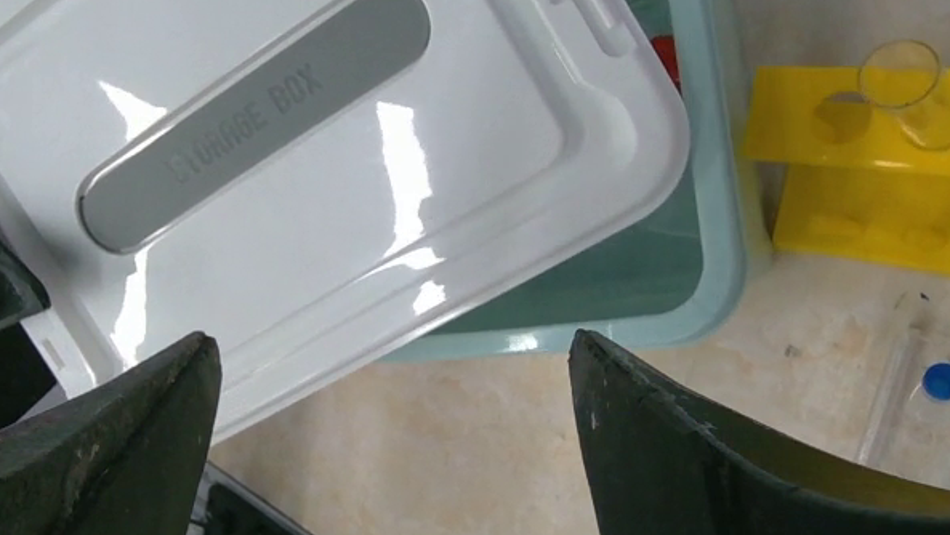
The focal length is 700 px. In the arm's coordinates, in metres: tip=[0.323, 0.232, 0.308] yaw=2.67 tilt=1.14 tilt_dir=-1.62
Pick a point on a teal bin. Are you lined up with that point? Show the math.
Teal bin: pixel (660, 313)
Where the gripper would land if lowered straight down: (662, 337)
Offset right in the image ≈ 0.000 m
Offset up in the image ≈ 0.010 m
Image right, in the arm's axes = (cos(yaw), sin(yaw)) = (cos(2.67), sin(2.67)) = (-0.891, 0.454)
Image up, in the arm's axes = (-sin(yaw), cos(yaw)) = (-0.454, -0.891)
Move = offset right × image right + offset up × image up = 0.000 × (-0.891, 0.454) + 0.010 × (-0.454, -0.891) = (-0.005, -0.009) m
New position = tip + move = (0.323, 0.232) + (-0.005, -0.009) = (0.318, 0.223) m
Distance to move = √((-0.005)² + (-0.009)²) = 0.010 m
Lined up (within 0.02 m)? 0.010 < 0.02, so yes
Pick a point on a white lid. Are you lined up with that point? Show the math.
White lid: pixel (297, 108)
Where the gripper would land if lowered straight down: (662, 337)
Offset right in the image ≈ -0.100 m
Offset up in the image ≈ 0.087 m
Image right, in the arm's axes = (cos(yaw), sin(yaw)) = (cos(2.67), sin(2.67)) = (-0.891, 0.454)
Image up, in the arm's axes = (-sin(yaw), cos(yaw)) = (-0.454, -0.891)
Move = offset right × image right + offset up × image up = -0.100 × (-0.891, 0.454) + 0.087 × (-0.454, -0.891) = (0.050, -0.123) m
New position = tip + move = (0.323, 0.232) + (0.050, -0.123) = (0.373, 0.109) m
Distance to move = √(0.050² + (-0.123)²) = 0.133 m
Lined up (within 0.02 m)? 0.133 ≥ 0.02, so no
